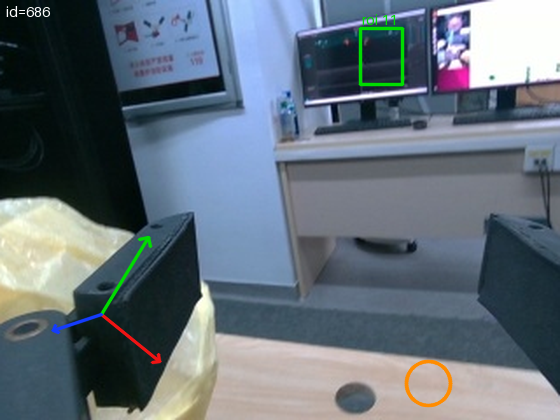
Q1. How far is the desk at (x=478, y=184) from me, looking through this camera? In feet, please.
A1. 4.3

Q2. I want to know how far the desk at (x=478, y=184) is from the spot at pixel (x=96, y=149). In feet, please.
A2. 4.8

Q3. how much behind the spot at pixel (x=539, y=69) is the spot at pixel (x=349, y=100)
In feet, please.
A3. 1.3

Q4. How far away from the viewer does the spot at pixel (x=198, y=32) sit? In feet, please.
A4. 4.9

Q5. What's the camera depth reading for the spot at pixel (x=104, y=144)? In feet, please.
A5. 5.0

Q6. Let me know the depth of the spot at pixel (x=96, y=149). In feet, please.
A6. 5.0

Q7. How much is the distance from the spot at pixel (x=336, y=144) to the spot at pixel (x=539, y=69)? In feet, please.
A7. 2.7

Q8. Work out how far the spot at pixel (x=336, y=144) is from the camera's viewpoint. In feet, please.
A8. 4.8

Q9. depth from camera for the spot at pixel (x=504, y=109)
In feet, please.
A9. 5.0

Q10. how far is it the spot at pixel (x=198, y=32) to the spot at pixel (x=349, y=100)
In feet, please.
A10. 2.4

